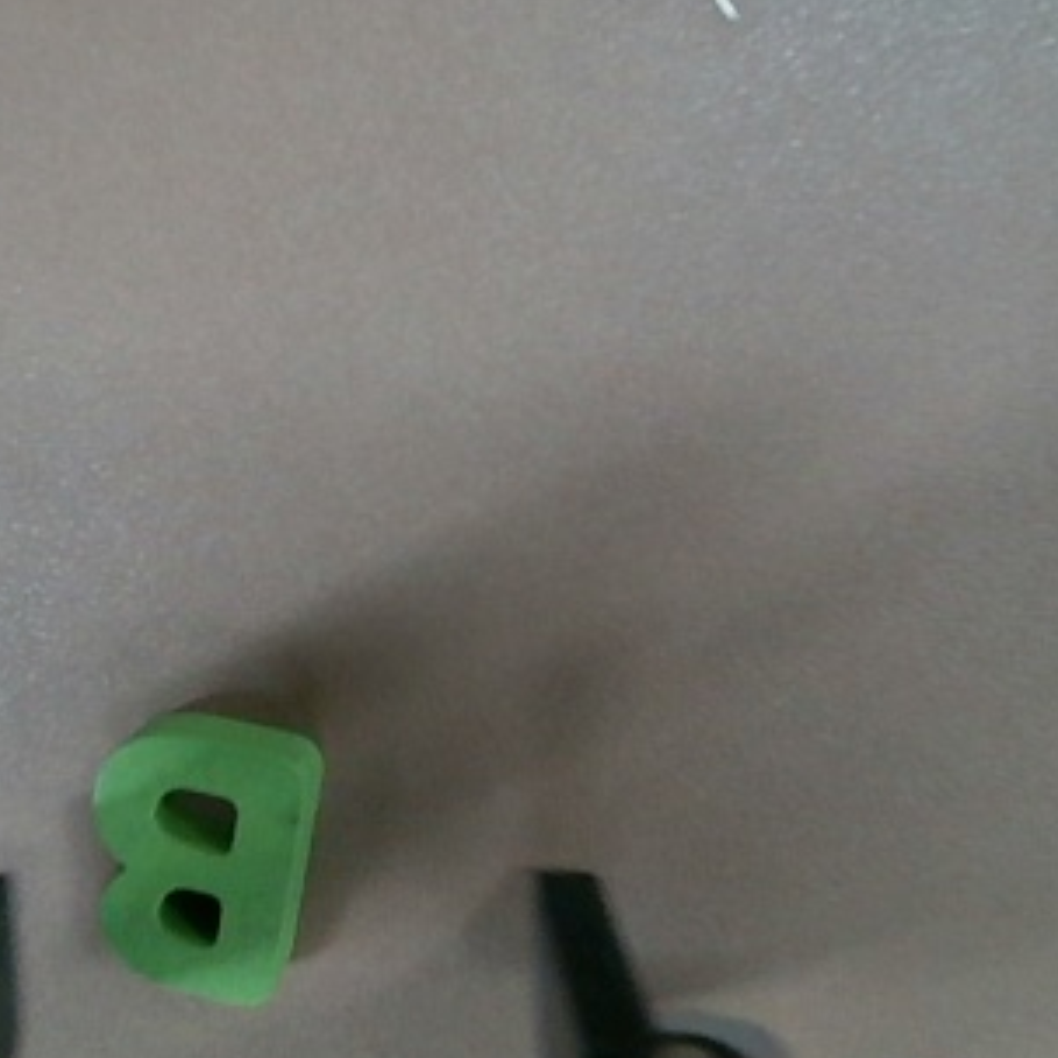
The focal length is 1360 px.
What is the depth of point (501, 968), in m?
0.159
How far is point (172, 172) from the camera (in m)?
0.153
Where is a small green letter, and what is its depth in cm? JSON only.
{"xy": [207, 801], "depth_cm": 16.0}
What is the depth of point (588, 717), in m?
0.153
